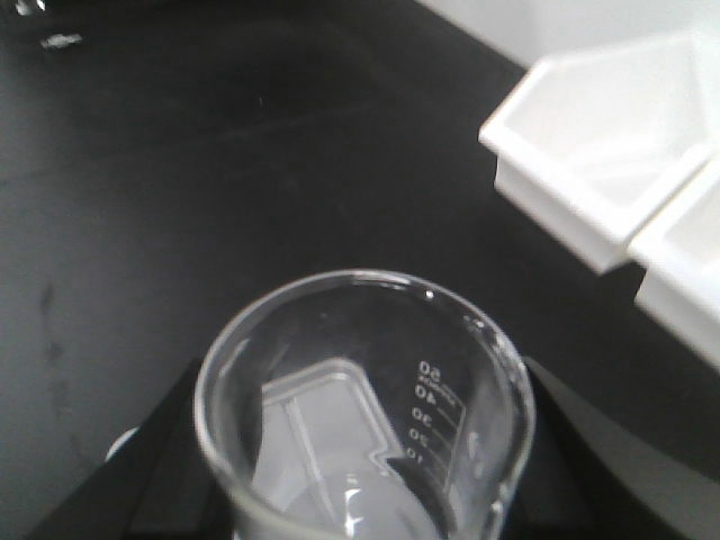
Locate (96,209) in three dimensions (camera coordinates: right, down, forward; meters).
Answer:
(-0.228, -0.036, 0.480)

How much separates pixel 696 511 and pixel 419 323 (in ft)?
0.196

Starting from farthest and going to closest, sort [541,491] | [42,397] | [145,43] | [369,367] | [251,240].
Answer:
[145,43] > [251,240] > [42,397] > [369,367] > [541,491]

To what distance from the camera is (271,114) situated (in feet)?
2.005

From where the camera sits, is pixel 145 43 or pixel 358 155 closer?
pixel 358 155

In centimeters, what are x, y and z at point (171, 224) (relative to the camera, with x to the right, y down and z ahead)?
(-16.1, -2.3, 47.0)

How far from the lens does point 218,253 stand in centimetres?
44.4

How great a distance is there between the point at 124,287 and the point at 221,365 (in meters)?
0.356

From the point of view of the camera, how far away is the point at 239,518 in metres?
0.077

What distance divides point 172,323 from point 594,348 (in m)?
0.299

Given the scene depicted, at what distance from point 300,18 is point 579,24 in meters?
0.387

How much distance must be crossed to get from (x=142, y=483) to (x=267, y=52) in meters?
0.717

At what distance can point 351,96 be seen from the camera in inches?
25.60

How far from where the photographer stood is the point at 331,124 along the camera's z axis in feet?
1.974

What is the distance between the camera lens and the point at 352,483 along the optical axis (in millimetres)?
116

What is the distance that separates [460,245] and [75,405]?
30.3 centimetres

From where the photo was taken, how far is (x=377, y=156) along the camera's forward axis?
558mm

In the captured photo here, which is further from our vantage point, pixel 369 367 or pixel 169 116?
pixel 169 116

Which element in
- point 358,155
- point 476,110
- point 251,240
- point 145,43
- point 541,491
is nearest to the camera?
point 541,491

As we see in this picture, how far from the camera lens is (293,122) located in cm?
60.0

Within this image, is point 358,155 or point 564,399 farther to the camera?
point 358,155

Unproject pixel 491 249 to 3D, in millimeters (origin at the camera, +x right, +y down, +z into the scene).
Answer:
(107, -2, 464)

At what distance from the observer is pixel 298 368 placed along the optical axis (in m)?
0.114
